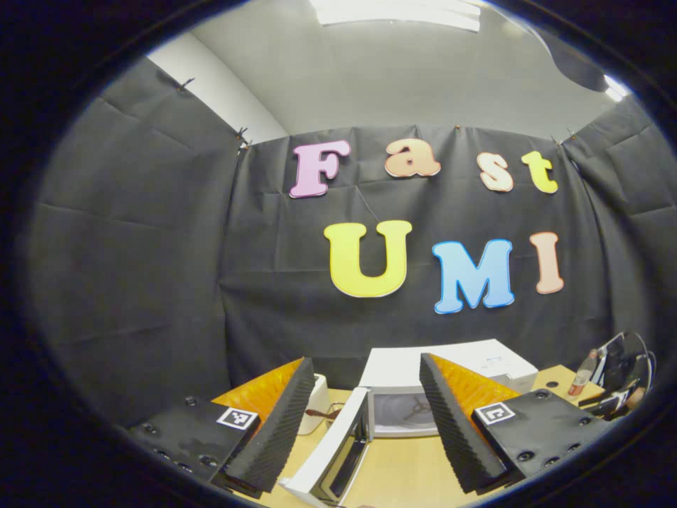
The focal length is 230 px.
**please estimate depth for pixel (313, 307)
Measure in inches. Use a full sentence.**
From the lens, pixel (313, 307) is about 33.9 in away.

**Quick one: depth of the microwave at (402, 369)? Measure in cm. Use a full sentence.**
The camera is separated from the microwave at (402, 369) by 48.1 cm.

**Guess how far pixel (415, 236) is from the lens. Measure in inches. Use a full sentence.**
The estimated depth of pixel (415, 236) from the camera is 33.6 in.

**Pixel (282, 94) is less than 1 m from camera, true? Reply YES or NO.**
NO

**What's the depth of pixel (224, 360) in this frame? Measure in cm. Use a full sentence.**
Seen from the camera, pixel (224, 360) lies at a depth of 83.5 cm.

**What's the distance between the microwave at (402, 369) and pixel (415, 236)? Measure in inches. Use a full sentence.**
The microwave at (402, 369) and pixel (415, 236) sit about 22.6 in from each other.

